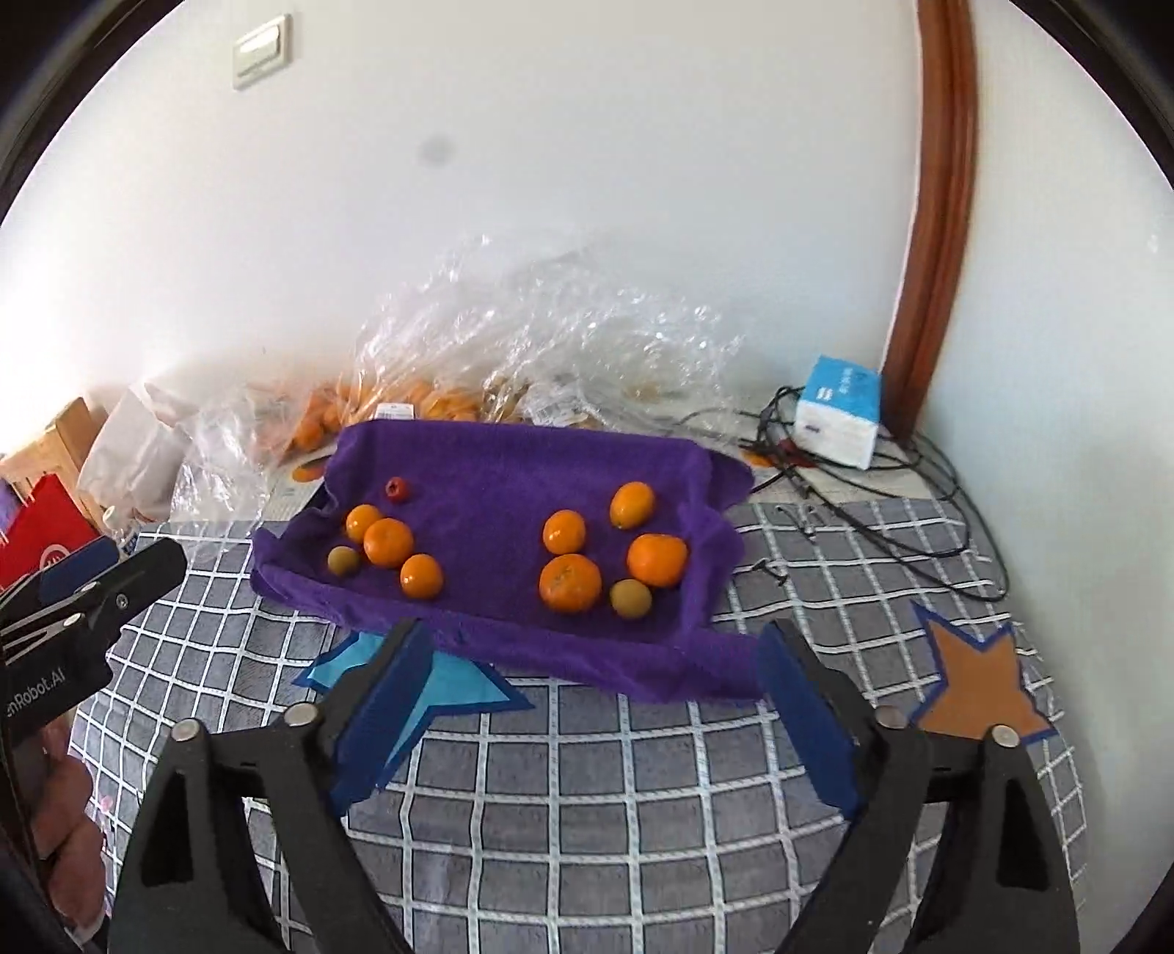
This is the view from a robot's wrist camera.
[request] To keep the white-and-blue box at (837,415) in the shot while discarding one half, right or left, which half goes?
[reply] left
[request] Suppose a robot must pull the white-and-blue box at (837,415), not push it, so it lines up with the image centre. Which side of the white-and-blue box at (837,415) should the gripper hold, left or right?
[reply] left
